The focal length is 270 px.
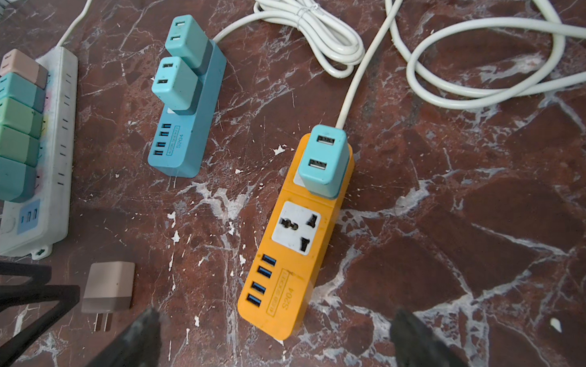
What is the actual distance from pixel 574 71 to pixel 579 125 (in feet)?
0.158

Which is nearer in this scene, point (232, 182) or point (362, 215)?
point (362, 215)

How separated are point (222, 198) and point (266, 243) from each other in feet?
0.278

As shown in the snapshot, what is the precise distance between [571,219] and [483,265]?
0.069 m

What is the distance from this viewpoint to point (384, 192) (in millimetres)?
254

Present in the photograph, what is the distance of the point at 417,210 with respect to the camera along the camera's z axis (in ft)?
0.799

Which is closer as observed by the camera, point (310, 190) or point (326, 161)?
point (326, 161)

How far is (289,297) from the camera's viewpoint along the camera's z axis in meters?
0.218

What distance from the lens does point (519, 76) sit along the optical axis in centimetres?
25.5

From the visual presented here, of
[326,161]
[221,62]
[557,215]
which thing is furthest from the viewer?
[221,62]

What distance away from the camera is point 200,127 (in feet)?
0.991

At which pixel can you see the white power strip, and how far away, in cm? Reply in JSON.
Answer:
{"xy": [62, 157], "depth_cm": 34.9}

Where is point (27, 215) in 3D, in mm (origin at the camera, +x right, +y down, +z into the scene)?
(-331, 36, 314)

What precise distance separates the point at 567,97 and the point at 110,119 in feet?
1.678

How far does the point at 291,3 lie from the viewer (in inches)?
12.14

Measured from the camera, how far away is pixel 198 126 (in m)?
0.300

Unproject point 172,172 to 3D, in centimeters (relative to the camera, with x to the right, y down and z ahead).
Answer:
(-13.7, -1.2, 29.7)

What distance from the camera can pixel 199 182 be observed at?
0.305 meters
